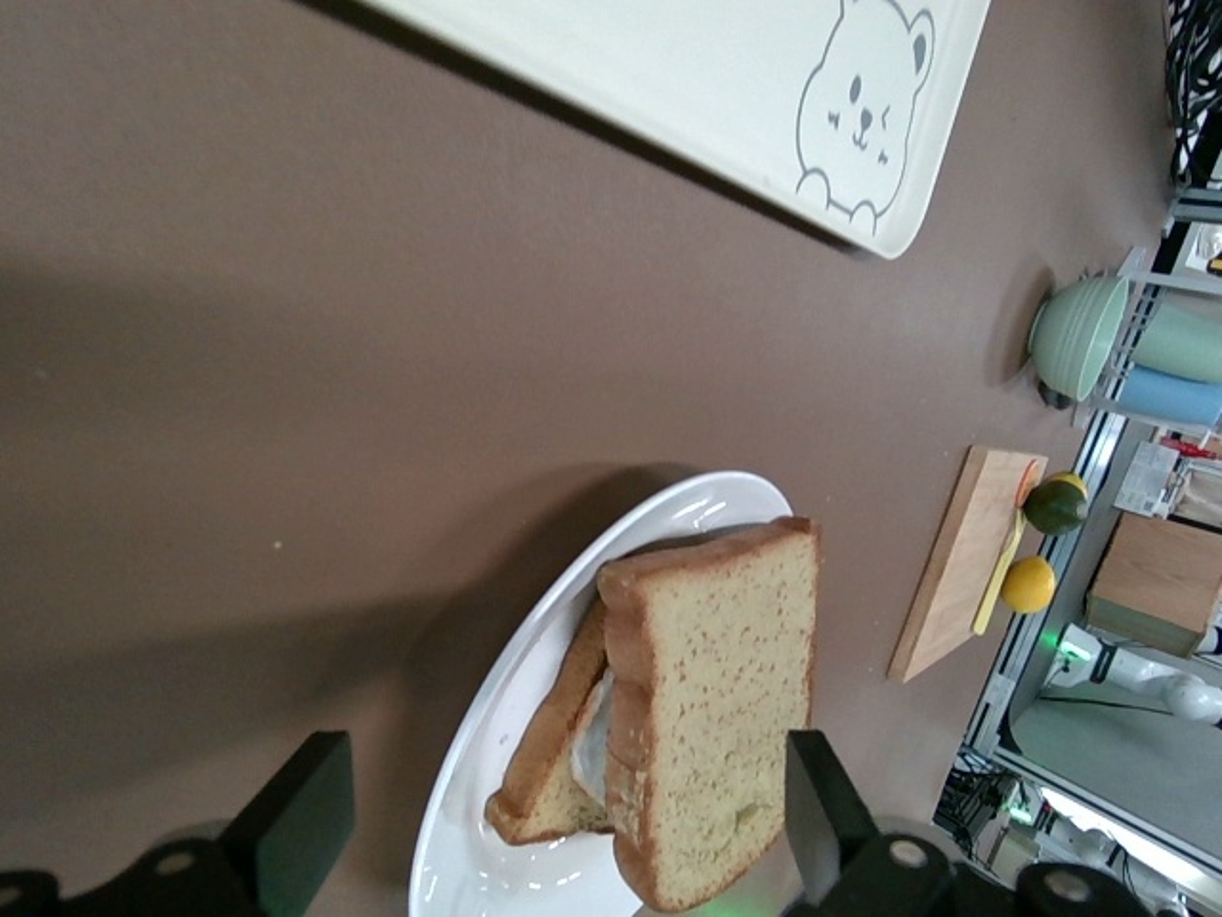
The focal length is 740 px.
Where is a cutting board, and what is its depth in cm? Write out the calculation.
Pixel: (978, 524)
Edge pixels: (912, 676), (1009, 454)
Span in pixels = √((1009 - 912)² + (676 - 454)²) = 242 px
Physical span ≈ 24.0 cm
Distance = focal length × physical span / span in pixels = 740 × 24.0 / 242 = 73.4 cm
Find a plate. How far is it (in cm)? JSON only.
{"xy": [468, 874], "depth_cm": 25.9}
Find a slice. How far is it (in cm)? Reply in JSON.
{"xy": [711, 621], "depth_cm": 26.3}
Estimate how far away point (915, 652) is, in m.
0.702
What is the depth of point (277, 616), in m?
0.187
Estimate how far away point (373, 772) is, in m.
0.230
